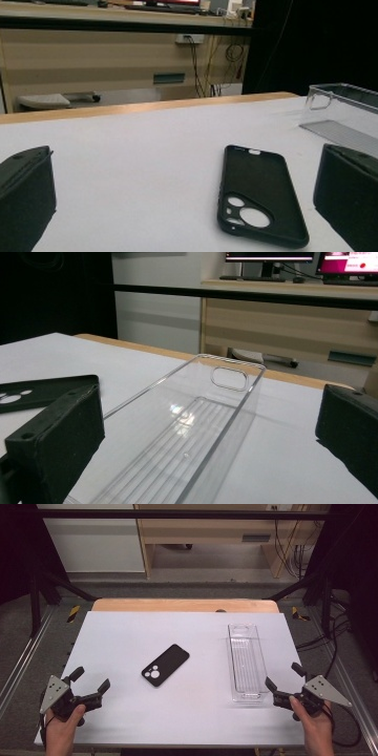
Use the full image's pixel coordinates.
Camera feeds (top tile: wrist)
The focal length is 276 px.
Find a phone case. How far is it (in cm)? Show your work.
Position in the image: (259, 193)
Edges: (219, 191), (297, 201)
Span in the image = sqrt((297 - 219)**2 + (201 - 191)**2) = 79 px
True span ~ 8.2 cm
Distance from the camera = focal length * true span / span in the image = 276 * 8.2 / 79 = 28.6 cm
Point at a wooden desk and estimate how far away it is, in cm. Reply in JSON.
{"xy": [108, 57], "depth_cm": 146.9}
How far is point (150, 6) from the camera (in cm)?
173.7
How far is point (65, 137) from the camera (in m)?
0.381
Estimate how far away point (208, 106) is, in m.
0.542
